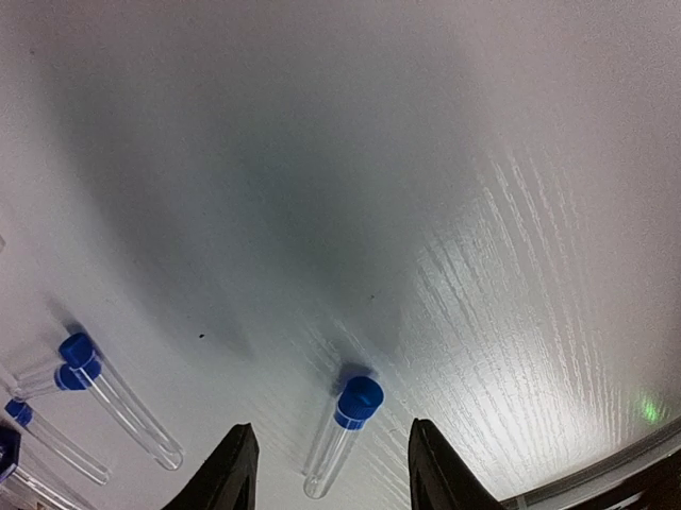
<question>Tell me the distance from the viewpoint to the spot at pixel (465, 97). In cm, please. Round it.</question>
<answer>7 centimeters</answer>
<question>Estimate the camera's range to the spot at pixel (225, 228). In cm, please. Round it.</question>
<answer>9 centimeters</answer>
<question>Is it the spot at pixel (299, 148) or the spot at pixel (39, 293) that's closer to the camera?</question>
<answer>The spot at pixel (299, 148)</answer>
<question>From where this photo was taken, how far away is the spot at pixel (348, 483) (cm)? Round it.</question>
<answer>15 centimeters</answer>
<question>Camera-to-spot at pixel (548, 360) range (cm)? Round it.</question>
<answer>11 centimeters</answer>
